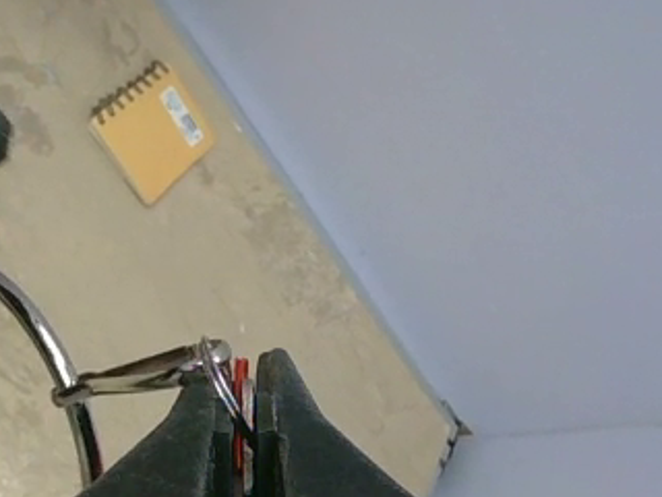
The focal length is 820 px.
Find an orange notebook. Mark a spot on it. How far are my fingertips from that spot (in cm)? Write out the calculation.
Where the fingertips would meet: at (245, 362), depth ≈ 15.0 cm
Orange notebook: at (147, 125), depth ≈ 65.2 cm
Forward = object depth − fingertip depth = 65.2 − 15.0 = 50.2 cm
Right of the fingertips ≈ -8.2 cm
Down from the fingertips ≈ -13.6 cm
Straight-line distance = √(forward² + right² + down²) = √(50.2² + (-8.2)² + (-13.6)²) = 52.7 cm
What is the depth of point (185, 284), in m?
0.660
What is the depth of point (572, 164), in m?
0.661
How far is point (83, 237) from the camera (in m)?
0.601
